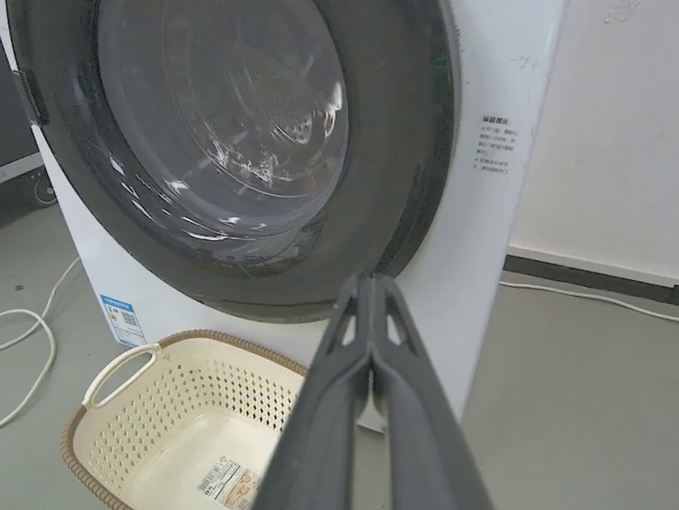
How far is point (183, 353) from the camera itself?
0.626m

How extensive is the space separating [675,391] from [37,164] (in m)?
1.601

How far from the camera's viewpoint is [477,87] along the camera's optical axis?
1.082ft

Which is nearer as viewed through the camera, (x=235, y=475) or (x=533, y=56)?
(x=533, y=56)

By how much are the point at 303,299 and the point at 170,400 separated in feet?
1.032

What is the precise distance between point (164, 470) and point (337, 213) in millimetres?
463

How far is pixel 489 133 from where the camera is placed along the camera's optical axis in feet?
1.124

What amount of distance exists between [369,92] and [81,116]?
35.0 centimetres

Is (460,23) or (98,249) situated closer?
(460,23)

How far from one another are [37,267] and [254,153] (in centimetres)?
85.0

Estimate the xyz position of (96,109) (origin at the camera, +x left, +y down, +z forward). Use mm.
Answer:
(276, -166, 496)

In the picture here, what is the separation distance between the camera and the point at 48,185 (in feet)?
4.232

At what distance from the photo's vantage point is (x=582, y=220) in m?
0.867

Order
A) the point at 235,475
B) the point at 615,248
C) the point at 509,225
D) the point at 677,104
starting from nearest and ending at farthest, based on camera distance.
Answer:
1. the point at 509,225
2. the point at 235,475
3. the point at 677,104
4. the point at 615,248

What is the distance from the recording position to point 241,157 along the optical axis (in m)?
0.514

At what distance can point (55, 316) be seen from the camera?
891mm

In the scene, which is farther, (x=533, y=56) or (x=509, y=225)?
(x=509, y=225)

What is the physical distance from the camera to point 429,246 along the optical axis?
420mm

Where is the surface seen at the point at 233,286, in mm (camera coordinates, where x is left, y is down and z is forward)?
(125, 38, 508)

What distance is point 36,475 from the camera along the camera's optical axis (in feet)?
1.973

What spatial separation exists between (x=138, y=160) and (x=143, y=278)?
0.635ft

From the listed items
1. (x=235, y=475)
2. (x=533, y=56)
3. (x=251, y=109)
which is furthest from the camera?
(x=235, y=475)

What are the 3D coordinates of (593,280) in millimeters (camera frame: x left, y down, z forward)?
(-568, 57, 917)
